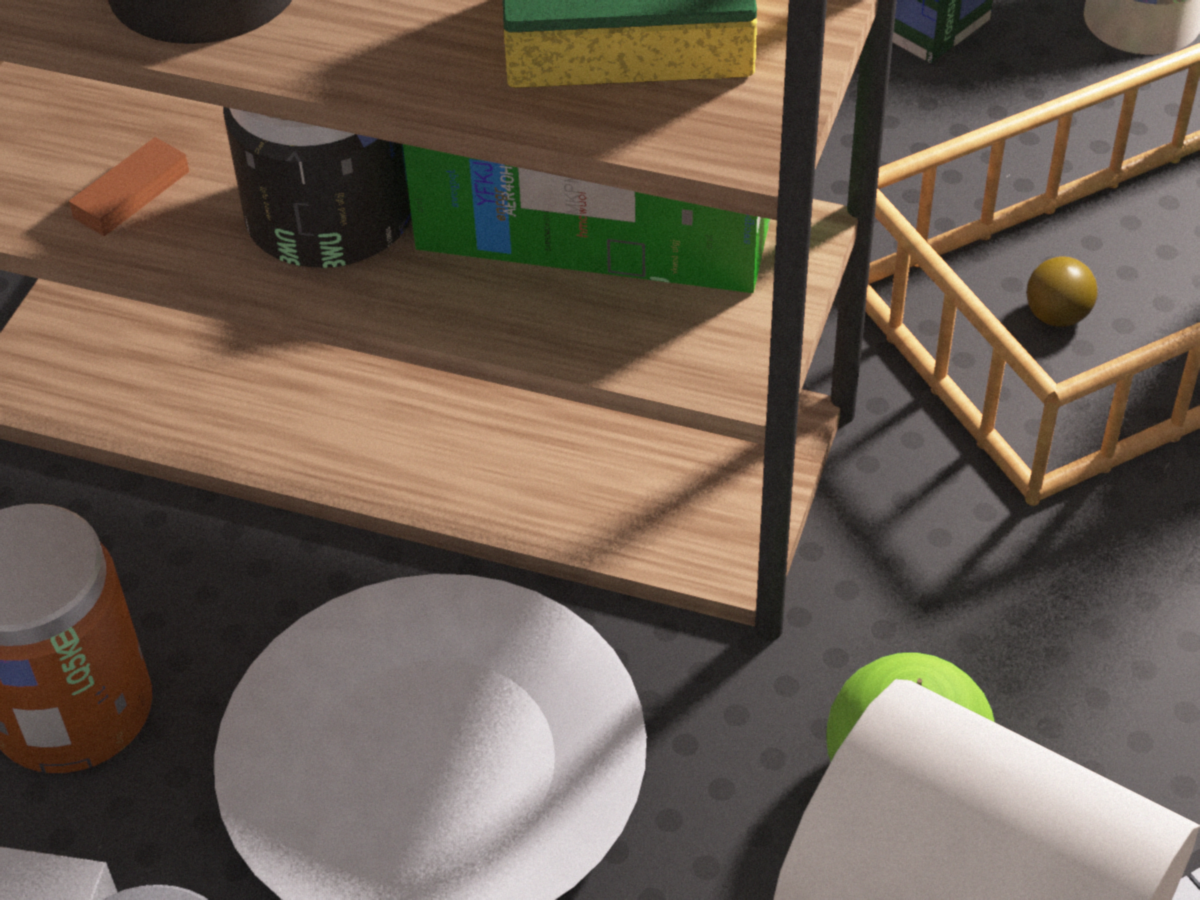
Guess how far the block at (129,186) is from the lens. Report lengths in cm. 109.2
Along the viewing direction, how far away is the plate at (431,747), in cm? 106.3
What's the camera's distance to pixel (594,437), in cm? 118.0
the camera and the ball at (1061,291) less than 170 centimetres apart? yes
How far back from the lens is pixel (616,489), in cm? 115.6
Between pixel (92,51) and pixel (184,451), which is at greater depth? pixel (184,451)
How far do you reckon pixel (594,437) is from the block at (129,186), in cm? 28.0
